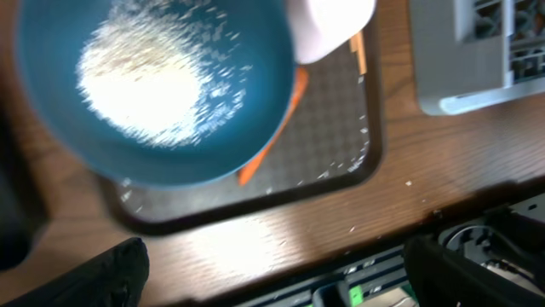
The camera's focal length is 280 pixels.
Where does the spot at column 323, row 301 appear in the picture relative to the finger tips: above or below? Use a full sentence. In the picture, the spot at column 323, row 301 is below the finger tips.
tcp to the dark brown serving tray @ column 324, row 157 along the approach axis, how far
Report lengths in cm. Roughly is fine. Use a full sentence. Ignoring sideways offset, the dark brown serving tray @ column 324, row 157 is ahead of the fingertips along the approach axis by 21 cm.
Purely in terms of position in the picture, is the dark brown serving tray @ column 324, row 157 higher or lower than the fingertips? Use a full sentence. In the picture, the dark brown serving tray @ column 324, row 157 appears higher than the fingertips.
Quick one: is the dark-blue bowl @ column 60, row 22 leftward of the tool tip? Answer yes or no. Yes.
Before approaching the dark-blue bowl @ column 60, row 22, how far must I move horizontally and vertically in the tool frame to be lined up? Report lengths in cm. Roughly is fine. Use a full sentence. Aligning the claw with the dark-blue bowl @ column 60, row 22 in the gripper frame takes 17 cm left and 7 cm up.
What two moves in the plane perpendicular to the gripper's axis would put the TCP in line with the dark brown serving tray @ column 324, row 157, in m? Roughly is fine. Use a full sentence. To center the dark brown serving tray @ column 324, row 157 on the tool axis, the gripper moves 0.06 m right and 0.07 m down.
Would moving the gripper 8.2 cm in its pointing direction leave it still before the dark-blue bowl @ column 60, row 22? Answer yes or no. Yes.
